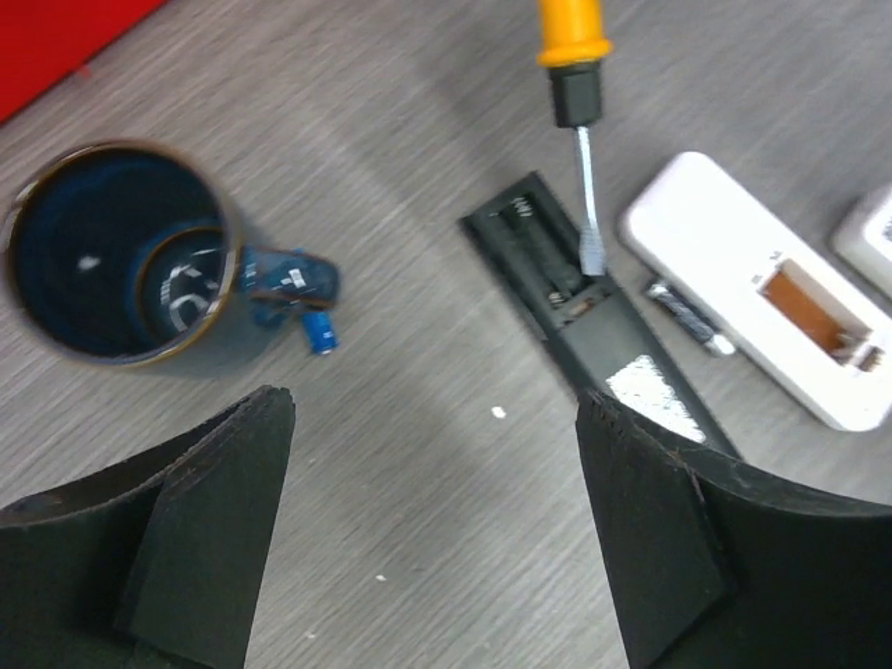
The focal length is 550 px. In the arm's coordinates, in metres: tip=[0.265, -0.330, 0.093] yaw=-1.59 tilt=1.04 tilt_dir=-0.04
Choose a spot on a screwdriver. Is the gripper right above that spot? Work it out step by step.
Screwdriver: pixel (572, 56)
Where the gripper would land: (428, 412)
Gap right in the picture ~ 0.033 m
Gap up in the picture ~ 0.087 m
Picture right, in the arm's axes = (cos(yaw), sin(yaw)) = (cos(-1.59), sin(-1.59)) = (-0.019, -1.000)
Picture up, in the arm's axes = (-sin(yaw), cos(yaw)) = (1.000, -0.019)
Move = gap right * picture right + gap up * picture up = 0.033 * (-0.019, -1.000) + 0.087 * (1.000, -0.019) = (0.086, -0.035) m
Target = tip + move = (0.265, -0.330) + (0.086, -0.035) = (0.351, -0.365) m
Distance to move = sqrt(0.086**2 + (-0.035)**2) = 0.093 m
Lined up (within 0.02 m)? 0.093 >= 0.02, so no
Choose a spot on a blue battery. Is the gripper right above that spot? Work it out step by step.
Blue battery: pixel (319, 331)
Where the gripper would land: (428, 412)
Gap right in the picture ~ -0.043 m
Gap up in the picture ~ 0.031 m
Picture right, in the arm's axes = (cos(yaw), sin(yaw)) = (cos(-1.59), sin(-1.59)) = (-0.019, -1.000)
Picture up, in the arm's axes = (-sin(yaw), cos(yaw)) = (1.000, -0.019)
Move = gap right * picture right + gap up * picture up = -0.043 * (-0.019, -1.000) + 0.031 * (1.000, -0.019) = (0.032, 0.042) m
Target = tip + move = (0.265, -0.330) + (0.032, 0.042) = (0.297, -0.288) m
Distance to move = sqrt(0.032**2 + 0.042**2) = 0.053 m
Lined up (within 0.02 m)? 0.053 >= 0.02, so no
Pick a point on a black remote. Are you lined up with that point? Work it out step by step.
Black remote: pixel (602, 331)
Where the gripper would land: (428, 412)
Gap right in the picture ~ 0.068 m
Gap up in the picture ~ 0.032 m
Picture right, in the arm's axes = (cos(yaw), sin(yaw)) = (cos(-1.59), sin(-1.59)) = (-0.019, -1.000)
Picture up, in the arm's axes = (-sin(yaw), cos(yaw)) = (1.000, -0.019)
Move = gap right * picture right + gap up * picture up = 0.068 * (-0.019, -1.000) + 0.032 * (1.000, -0.019) = (0.031, -0.069) m
Target = tip + move = (0.265, -0.330) + (0.031, -0.069) = (0.296, -0.399) m
Distance to move = sqrt(0.031**2 + (-0.069)**2) = 0.076 m
Lined up (within 0.02 m)? 0.076 >= 0.02, so no
